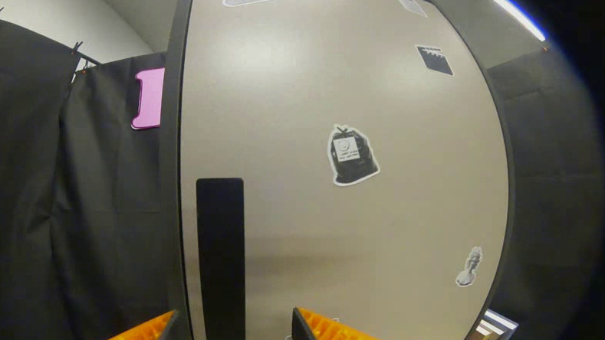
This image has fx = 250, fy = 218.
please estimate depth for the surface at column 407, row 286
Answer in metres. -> 0.179m.
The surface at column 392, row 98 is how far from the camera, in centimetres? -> 19.9cm.
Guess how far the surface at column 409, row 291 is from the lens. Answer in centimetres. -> 17.9cm.
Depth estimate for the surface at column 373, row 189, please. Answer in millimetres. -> 182mm.
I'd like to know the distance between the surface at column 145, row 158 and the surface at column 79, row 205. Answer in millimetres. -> 358mm.
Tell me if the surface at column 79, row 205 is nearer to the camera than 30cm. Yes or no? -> No.
